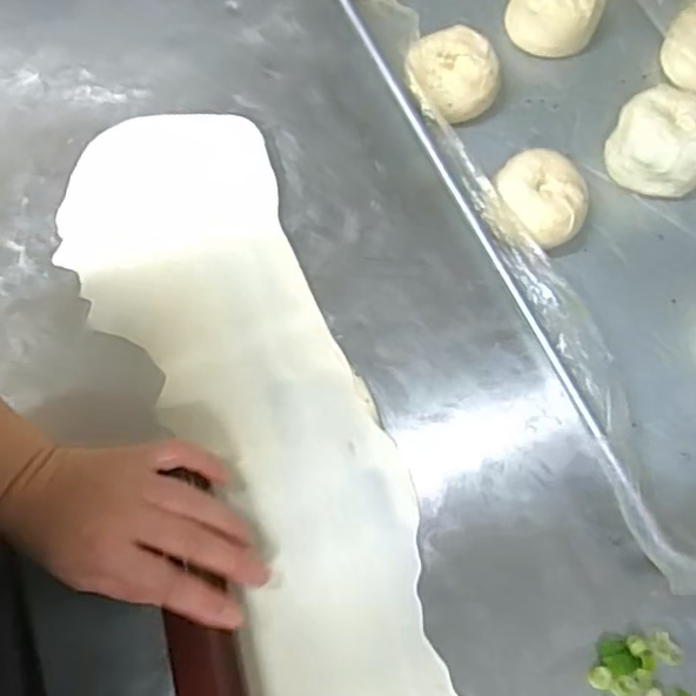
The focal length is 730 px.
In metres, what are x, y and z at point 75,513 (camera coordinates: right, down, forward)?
(-0.151, 0.091, 0.407)

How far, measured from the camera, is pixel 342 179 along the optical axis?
1.774 feet

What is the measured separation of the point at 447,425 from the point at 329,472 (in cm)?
8.4

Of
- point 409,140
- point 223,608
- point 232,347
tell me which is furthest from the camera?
point 409,140

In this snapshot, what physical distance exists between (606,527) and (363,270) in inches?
9.29

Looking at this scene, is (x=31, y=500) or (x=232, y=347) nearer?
(x=31, y=500)

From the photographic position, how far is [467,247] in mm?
524

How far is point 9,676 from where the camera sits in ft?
1.32

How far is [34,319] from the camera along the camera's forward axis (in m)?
0.51

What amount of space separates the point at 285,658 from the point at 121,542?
12.1 cm

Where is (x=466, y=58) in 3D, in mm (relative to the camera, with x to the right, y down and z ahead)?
(86, -212, 524)

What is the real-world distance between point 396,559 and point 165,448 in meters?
0.16

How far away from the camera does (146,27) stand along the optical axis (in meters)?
0.62

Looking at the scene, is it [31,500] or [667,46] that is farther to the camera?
[667,46]

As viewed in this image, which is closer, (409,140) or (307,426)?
(307,426)

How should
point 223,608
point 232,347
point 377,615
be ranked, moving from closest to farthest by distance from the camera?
point 223,608 < point 377,615 < point 232,347

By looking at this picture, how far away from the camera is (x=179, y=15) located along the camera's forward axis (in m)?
0.62

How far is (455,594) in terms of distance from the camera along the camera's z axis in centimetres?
45.5

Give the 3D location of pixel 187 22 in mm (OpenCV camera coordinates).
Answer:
(-137, -278, 617)

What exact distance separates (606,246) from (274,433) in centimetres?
27.5

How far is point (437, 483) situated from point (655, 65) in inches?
14.83

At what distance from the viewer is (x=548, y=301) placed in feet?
1.57

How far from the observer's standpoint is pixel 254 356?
1.618ft
